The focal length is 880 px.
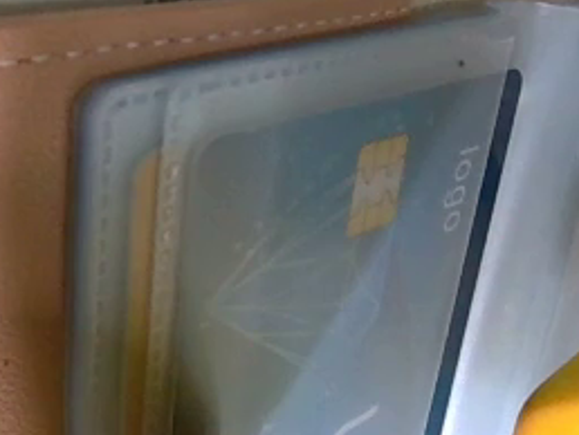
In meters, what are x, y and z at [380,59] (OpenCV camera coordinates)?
(0.010, -0.017, 0.094)

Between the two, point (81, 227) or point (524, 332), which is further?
point (524, 332)

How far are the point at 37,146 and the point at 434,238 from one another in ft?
0.202

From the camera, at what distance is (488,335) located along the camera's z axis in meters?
0.140

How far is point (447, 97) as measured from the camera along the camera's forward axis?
107mm

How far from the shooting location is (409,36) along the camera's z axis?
0.097 metres

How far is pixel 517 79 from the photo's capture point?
119mm

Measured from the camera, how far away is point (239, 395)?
9.6 centimetres

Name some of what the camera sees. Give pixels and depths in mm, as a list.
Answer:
- orange-tan card [138, 306]: 81 mm

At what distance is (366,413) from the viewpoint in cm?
11.8

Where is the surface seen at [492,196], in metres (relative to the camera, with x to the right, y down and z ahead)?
(0.028, -0.003, 0.125)

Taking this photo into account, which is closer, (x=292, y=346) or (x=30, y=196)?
(x=30, y=196)

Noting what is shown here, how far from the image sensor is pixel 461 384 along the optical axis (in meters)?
0.139

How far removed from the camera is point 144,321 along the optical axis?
82 mm

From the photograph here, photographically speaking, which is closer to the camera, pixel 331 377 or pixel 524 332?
pixel 331 377

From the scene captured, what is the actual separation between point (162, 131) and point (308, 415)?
0.047 meters

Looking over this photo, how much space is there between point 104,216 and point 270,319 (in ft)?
0.091
